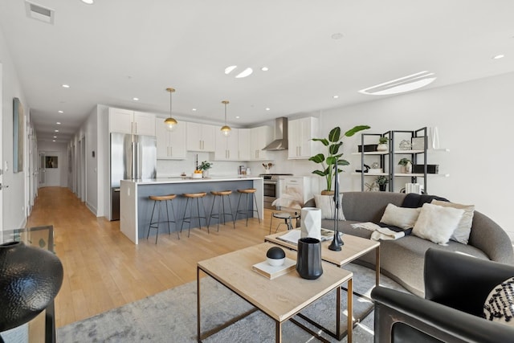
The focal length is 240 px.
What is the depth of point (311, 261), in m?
1.35
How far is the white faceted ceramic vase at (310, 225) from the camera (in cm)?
184.8
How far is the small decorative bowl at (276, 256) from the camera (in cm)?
146.8
